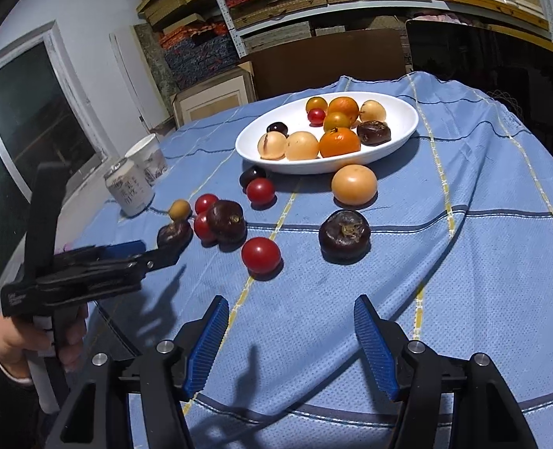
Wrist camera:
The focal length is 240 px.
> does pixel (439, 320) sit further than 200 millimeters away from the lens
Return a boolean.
false
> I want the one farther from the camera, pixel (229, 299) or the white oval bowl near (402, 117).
The white oval bowl near (402, 117), it's more distant.
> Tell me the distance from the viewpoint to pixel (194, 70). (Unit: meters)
1.364 meters.
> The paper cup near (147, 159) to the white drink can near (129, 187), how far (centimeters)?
8.4 centimeters
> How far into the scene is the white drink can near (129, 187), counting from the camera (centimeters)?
That's 33.8 centimeters.
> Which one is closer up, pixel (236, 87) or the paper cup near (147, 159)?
Should be the paper cup near (147, 159).
